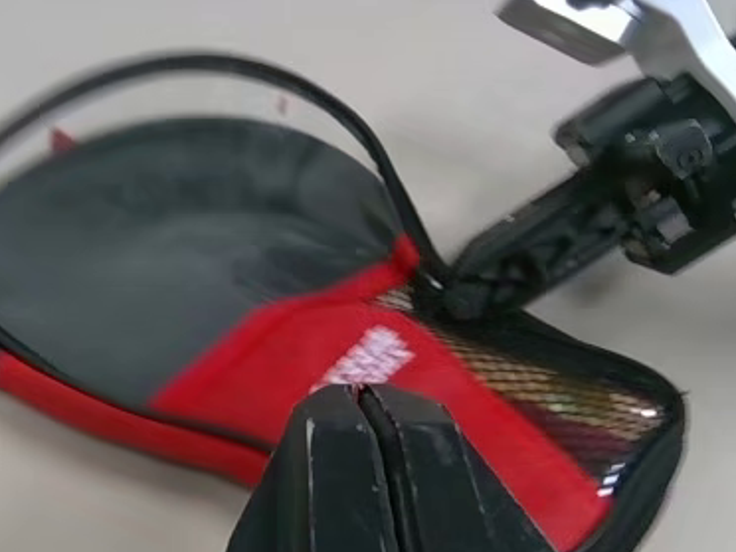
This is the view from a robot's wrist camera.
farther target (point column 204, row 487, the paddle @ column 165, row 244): The paddle @ column 165, row 244.
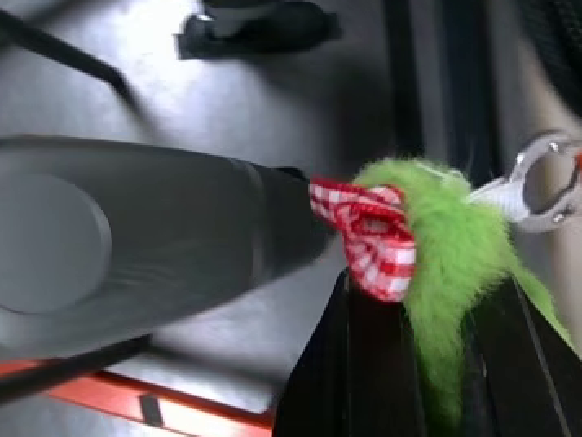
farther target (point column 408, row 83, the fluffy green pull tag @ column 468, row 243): Point column 408, row 83.
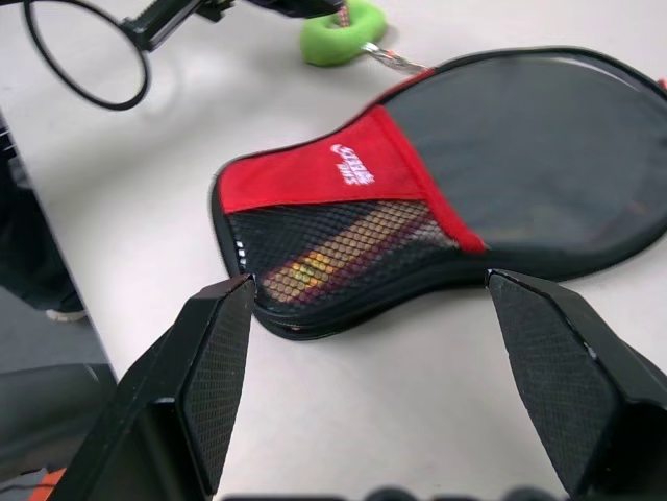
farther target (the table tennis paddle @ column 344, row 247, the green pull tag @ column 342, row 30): The green pull tag.
